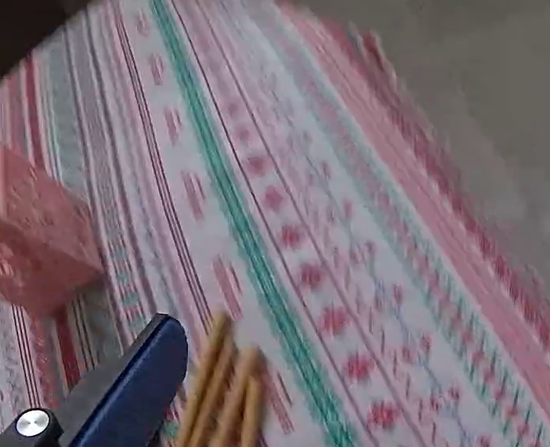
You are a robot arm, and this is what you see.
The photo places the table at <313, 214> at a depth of 28.9 centimeters.
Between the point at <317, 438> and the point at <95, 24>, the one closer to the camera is the point at <317, 438>.
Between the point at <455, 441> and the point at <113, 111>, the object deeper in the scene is the point at <113, 111>.
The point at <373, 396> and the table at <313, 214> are 11.1 centimeters apart.
